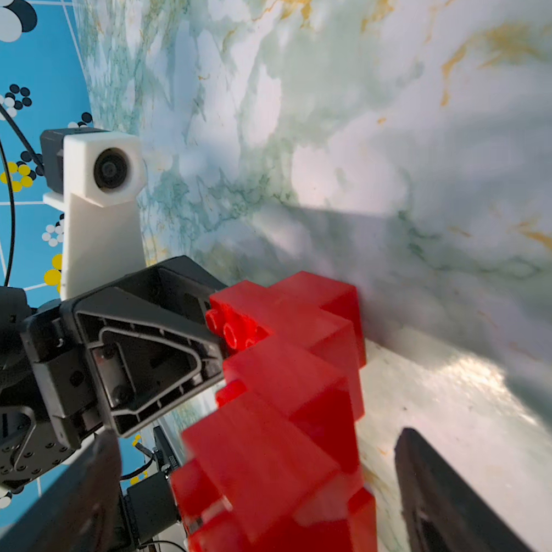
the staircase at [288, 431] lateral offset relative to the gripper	Right 0.01 m.
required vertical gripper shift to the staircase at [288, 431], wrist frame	Up 0.01 m.
